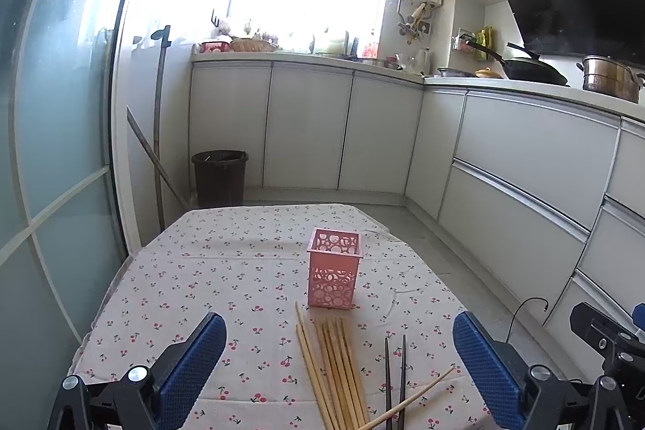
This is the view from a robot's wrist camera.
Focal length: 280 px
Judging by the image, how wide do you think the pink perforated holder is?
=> I'd estimate 2.6 in.
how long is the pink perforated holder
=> I'd say 4.8 in.
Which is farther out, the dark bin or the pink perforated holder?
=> I'd go with the dark bin.
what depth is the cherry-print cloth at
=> 19.6 in from the camera.
